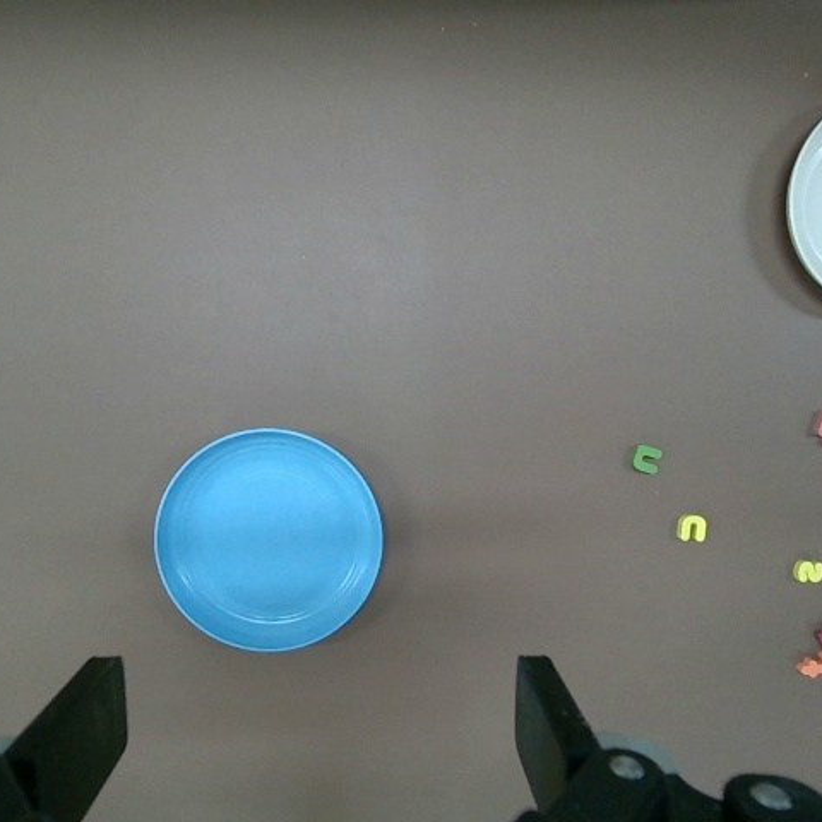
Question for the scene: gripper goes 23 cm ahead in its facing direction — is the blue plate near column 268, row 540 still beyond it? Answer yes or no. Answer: yes
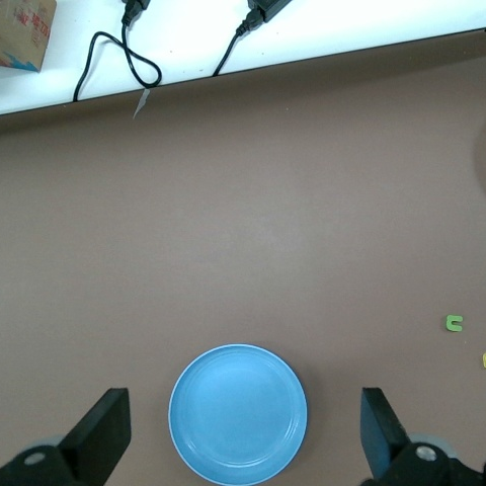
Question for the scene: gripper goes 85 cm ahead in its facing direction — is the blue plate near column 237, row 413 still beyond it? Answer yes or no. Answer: no
